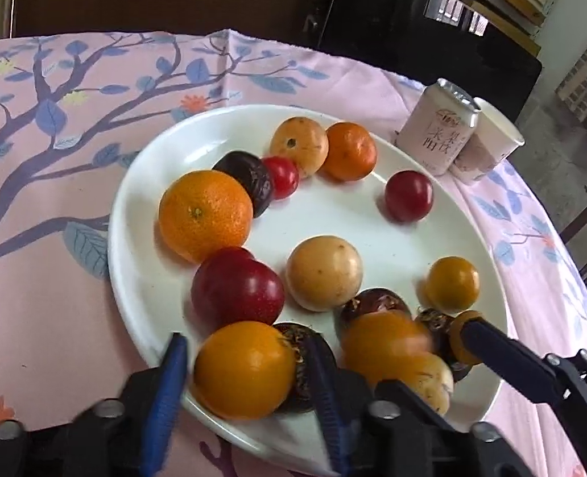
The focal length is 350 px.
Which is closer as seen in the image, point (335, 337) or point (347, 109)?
point (335, 337)

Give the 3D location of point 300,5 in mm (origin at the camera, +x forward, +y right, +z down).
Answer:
(858, 42, -676)

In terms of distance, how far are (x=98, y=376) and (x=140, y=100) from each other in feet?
0.77

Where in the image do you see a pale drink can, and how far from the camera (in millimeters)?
(438,133), 313 millimeters

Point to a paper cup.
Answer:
(487,145)

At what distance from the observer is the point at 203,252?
6.28 inches

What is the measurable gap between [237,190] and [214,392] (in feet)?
0.32

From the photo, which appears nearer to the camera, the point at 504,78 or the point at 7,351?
the point at 7,351

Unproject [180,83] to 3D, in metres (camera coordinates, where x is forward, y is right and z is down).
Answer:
(0.296, -0.102, -0.149)

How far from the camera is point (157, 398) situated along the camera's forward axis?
3.10 inches

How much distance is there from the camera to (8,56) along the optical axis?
24.8cm

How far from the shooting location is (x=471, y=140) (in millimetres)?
335

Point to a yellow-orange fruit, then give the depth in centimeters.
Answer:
[245,369], 10.6 centimeters

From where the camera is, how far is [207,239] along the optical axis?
0.16 m

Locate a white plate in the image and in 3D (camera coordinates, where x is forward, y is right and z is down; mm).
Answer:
[336,219], at (246, 30, -14)

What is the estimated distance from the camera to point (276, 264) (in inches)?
7.97

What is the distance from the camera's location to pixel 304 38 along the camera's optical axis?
93.9 centimetres

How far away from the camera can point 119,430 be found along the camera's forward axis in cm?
6.5

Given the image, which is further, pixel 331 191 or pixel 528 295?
pixel 528 295

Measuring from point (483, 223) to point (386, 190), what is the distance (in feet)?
0.48
